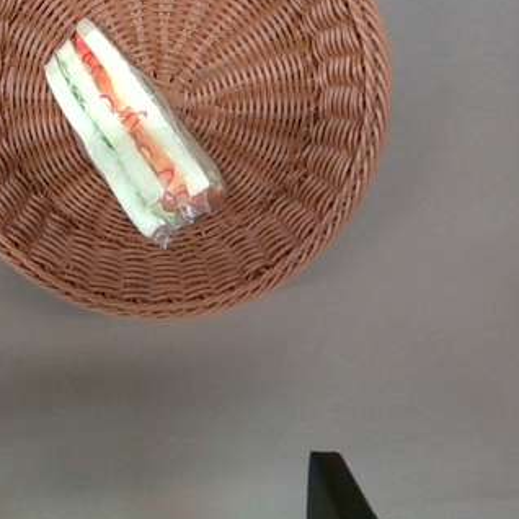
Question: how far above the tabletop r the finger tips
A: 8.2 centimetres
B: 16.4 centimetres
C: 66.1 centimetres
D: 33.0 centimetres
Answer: D

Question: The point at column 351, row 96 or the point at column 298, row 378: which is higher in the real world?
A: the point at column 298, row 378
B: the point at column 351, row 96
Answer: B

